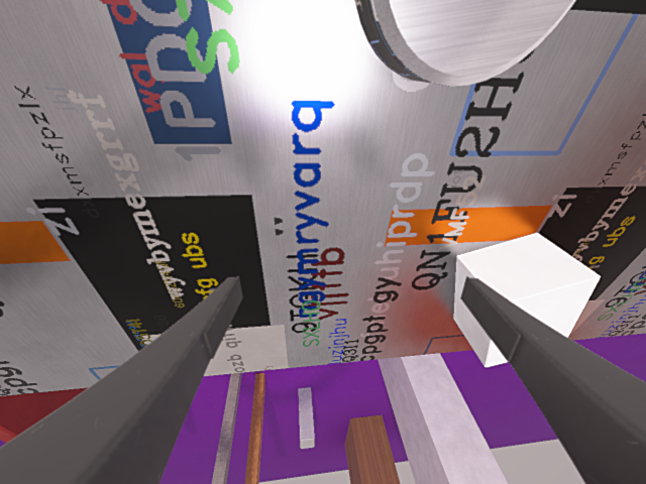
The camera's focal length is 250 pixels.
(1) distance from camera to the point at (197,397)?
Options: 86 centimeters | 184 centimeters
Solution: 184 centimeters
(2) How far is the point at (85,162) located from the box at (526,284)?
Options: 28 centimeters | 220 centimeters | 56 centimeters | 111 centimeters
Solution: 28 centimeters
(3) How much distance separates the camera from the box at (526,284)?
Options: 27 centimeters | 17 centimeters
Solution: 17 centimeters
